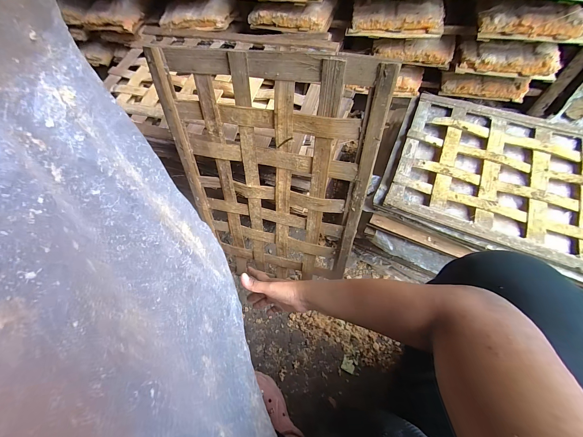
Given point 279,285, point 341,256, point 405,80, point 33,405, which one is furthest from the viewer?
point 405,80

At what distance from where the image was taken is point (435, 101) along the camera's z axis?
60.8 cm

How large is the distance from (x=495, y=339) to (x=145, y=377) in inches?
11.24

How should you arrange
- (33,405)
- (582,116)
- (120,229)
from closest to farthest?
(33,405) → (120,229) → (582,116)

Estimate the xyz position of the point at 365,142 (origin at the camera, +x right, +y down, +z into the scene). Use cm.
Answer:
(10.5, -10.7, 35.2)

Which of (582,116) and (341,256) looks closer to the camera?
(341,256)

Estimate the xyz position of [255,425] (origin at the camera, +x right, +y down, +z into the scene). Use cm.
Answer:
(-4.5, 26.0, 31.5)

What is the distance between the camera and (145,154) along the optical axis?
251mm

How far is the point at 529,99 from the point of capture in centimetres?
77.6

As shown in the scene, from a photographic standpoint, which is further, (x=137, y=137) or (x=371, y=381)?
(x=371, y=381)

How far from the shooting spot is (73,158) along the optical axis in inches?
7.36

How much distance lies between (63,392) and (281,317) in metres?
0.55

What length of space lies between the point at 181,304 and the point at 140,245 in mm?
84

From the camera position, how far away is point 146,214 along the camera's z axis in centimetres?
24.2

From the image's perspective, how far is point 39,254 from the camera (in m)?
0.14

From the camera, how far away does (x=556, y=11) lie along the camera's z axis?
1.822 ft

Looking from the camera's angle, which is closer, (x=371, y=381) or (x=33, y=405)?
(x=33, y=405)

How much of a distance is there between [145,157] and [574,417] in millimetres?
386

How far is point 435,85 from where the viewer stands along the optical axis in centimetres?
77.9

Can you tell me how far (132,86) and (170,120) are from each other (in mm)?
274

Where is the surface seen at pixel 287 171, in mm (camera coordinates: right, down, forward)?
(-7, -81, 438)

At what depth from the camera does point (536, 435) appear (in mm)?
155

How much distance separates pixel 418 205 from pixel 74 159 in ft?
1.76
